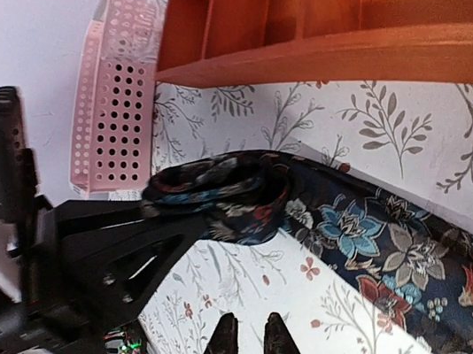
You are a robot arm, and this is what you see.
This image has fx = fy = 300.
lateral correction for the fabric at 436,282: right
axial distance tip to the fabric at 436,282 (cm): 1
